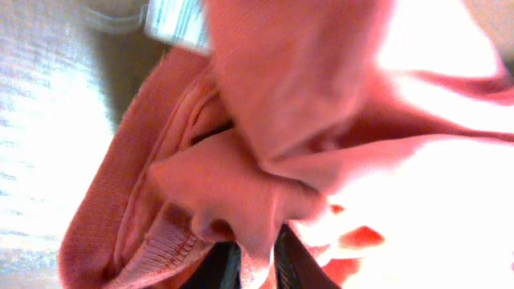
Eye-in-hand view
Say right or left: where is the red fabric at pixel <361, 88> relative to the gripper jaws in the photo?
right
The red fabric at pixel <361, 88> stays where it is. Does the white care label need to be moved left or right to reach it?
right
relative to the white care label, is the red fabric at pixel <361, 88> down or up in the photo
down
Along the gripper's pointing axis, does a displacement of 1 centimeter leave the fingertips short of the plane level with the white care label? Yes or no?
yes
